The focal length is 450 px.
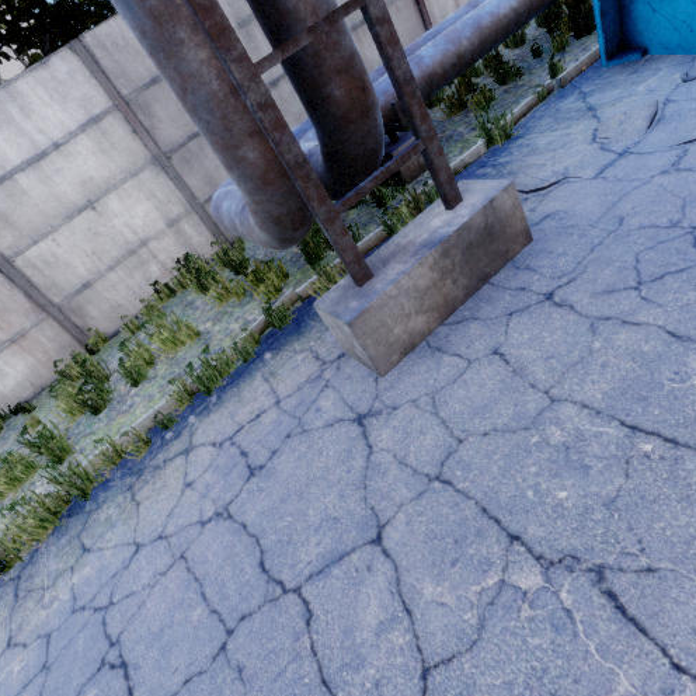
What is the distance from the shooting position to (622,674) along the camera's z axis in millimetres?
1713

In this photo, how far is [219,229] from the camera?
7.92m

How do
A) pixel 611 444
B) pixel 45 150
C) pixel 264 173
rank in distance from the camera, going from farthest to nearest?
pixel 45 150
pixel 264 173
pixel 611 444

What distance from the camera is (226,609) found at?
8.82 feet

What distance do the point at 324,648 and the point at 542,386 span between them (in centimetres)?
183

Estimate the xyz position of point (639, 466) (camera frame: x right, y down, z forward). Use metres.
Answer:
(1.35, 0.54, 2.17)

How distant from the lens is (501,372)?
2.96 m

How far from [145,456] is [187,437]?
1.67 feet

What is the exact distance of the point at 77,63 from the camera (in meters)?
6.21

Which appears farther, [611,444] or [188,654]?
[188,654]

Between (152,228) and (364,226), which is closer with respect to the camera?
(364,226)

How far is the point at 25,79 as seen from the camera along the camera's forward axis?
19.6ft

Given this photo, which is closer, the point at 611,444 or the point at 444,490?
the point at 611,444

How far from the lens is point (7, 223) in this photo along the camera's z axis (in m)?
6.43

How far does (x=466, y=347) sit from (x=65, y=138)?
677 cm

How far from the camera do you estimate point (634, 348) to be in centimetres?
262

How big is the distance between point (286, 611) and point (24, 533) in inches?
116

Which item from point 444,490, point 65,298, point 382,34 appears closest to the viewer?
point 444,490

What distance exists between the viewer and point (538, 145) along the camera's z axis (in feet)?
16.6

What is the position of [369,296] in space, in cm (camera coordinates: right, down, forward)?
(15, -38, 324)

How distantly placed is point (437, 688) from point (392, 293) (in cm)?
222

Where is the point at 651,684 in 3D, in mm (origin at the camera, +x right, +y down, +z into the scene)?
(1046, 1156, 1661)

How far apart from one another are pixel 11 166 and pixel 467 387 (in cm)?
716
